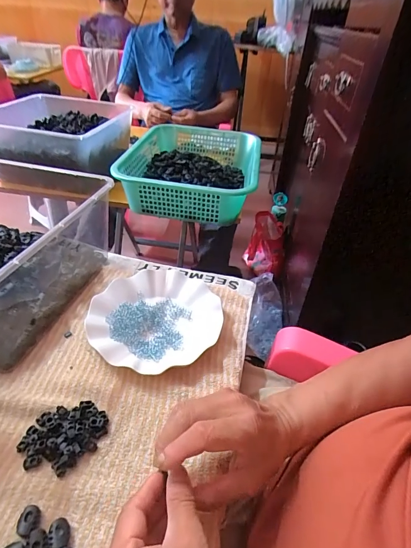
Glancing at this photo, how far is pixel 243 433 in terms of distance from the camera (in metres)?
0.265

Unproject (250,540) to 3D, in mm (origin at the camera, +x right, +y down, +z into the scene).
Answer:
(44, 260, 322)

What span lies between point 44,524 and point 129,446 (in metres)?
0.092

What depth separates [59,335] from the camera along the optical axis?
44.6 cm

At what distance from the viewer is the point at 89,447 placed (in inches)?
13.23

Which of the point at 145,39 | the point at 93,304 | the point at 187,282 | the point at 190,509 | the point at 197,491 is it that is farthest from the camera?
the point at 145,39

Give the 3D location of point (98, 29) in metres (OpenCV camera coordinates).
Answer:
(-0.528, -1.212, 1.629)

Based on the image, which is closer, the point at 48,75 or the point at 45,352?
the point at 45,352

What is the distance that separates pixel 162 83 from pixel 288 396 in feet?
4.742

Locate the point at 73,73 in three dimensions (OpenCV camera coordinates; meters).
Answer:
(-0.654, -0.993, 1.628)

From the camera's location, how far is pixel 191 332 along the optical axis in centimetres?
45.5

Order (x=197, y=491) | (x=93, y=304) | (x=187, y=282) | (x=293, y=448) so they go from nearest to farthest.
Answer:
(x=197, y=491) < (x=293, y=448) < (x=93, y=304) < (x=187, y=282)

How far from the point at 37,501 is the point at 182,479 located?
0.480 feet

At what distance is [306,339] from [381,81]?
42.3cm

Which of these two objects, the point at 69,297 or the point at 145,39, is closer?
the point at 69,297

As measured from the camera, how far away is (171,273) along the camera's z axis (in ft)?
1.753

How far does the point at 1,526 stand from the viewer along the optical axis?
0.936 ft

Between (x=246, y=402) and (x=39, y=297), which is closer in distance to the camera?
(x=246, y=402)

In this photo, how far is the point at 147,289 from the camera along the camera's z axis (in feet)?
1.689

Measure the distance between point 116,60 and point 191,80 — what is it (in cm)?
37.8

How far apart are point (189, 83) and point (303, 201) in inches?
28.37

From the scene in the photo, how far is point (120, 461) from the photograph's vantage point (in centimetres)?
33.2

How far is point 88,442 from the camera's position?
1.111ft
